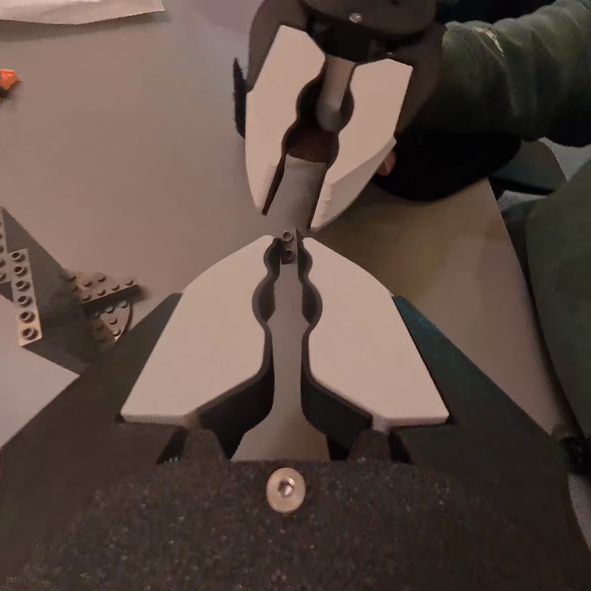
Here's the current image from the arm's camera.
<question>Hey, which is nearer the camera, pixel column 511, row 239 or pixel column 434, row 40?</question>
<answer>pixel column 434, row 40</answer>
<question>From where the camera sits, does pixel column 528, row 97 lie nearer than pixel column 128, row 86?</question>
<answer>yes</answer>
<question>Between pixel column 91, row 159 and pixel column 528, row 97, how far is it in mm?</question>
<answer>363</answer>
